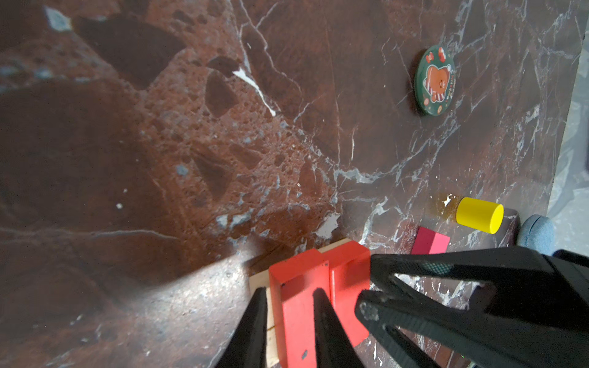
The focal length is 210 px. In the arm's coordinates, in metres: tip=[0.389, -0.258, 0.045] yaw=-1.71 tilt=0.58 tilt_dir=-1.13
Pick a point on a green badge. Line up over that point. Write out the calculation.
Green badge: pixel (435, 80)
Spot straight below the gripper: (286, 295)
Offset right in the picture ~ 0.138 m
Offset up in the picture ~ 0.114 m
Picture right, in the arm's axes = (cos(yaw), sin(yaw)) = (cos(-1.71), sin(-1.71)) = (-0.139, -0.990)
Picture up, in the arm's axes = (-sin(yaw), cos(yaw)) = (0.990, -0.139)
Move = offset right * picture right + offset up * picture up = 0.138 * (-0.139, -0.990) + 0.114 * (0.990, -0.139) = (0.094, -0.152) m
Target = tip + move = (0.389, -0.258) + (0.094, -0.152) = (0.483, -0.410) m
Distance to move = sqrt(0.094**2 + (-0.152)**2) = 0.179 m
Lined up before moving (within 0.02 m)? 0.179 >= 0.02, so no
